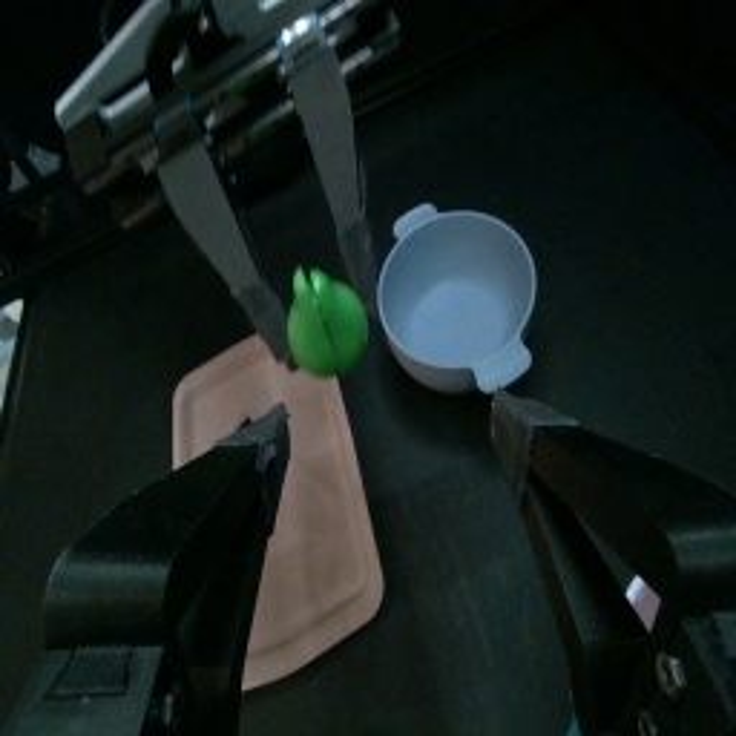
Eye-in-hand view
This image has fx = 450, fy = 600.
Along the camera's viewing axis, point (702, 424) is 30.6 cm out.
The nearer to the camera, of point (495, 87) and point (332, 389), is point (332, 389).
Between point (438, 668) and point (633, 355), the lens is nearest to point (438, 668).
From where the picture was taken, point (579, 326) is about 36.4 cm away.
